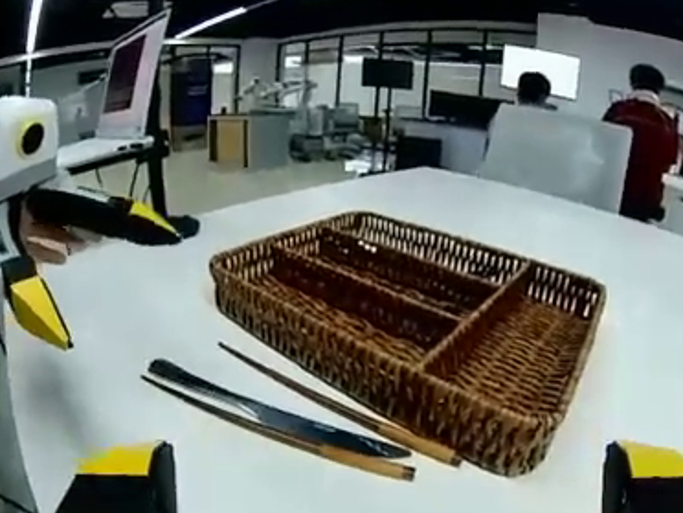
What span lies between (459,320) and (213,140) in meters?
5.135

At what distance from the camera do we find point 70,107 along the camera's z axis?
4.398 m

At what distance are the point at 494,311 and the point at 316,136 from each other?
4.988m

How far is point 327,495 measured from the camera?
0.196 metres

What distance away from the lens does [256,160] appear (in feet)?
15.149

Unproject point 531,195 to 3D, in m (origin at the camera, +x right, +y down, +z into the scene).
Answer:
(0.546, -0.185, 1.028)

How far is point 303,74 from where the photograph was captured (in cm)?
592.6

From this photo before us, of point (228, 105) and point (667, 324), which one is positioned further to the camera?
point (228, 105)

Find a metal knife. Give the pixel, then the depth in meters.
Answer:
(276, 416), 0.258 meters

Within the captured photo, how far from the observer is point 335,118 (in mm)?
5131

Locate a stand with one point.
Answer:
(160, 149)

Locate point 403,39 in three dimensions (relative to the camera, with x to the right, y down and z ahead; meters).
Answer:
(0.843, -3.275, 5.163)

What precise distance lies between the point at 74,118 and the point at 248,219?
5689 millimetres

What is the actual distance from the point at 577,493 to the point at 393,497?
12.0cm

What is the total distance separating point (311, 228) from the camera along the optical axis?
492mm

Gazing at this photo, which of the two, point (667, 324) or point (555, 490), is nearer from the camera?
point (555, 490)

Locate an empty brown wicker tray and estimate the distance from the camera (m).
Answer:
(406, 319), 0.337 m

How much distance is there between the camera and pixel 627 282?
1.658 feet

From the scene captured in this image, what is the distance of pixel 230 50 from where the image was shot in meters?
5.670

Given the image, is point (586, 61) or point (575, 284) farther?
point (586, 61)
